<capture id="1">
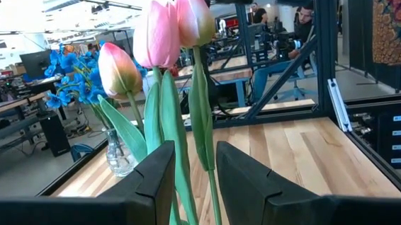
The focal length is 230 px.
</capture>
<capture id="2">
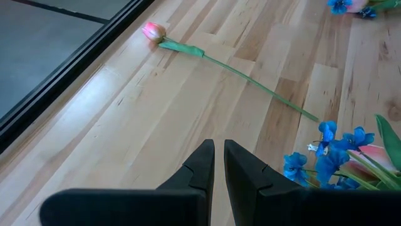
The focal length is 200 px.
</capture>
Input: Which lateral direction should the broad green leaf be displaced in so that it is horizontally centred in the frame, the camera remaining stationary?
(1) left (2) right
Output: 1
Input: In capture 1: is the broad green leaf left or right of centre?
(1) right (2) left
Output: 2
